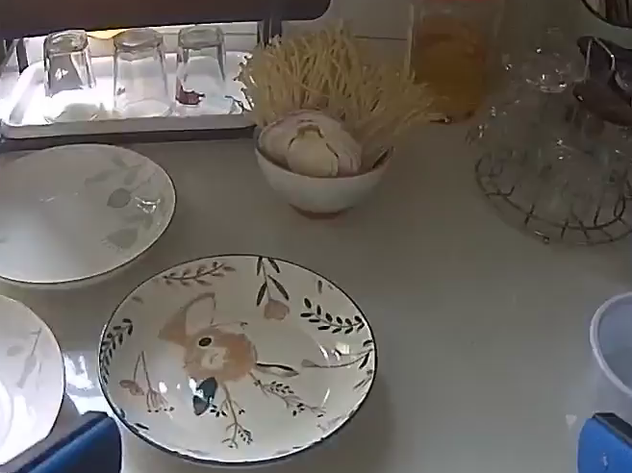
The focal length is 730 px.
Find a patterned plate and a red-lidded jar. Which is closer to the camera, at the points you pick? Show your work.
Patterned plate: at (239, 357), depth ≈ 48.8 cm
Red-lidded jar: at (455, 33), depth ≈ 71.6 cm
Comparison: 48.8 < 71.6
Closer: patterned plate
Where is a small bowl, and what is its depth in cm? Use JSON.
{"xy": [322, 177], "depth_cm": 55.7}
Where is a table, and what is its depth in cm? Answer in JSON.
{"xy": [469, 321], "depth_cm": 54.6}
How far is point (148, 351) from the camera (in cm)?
48.3
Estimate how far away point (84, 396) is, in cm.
45.6
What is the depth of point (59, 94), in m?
0.706
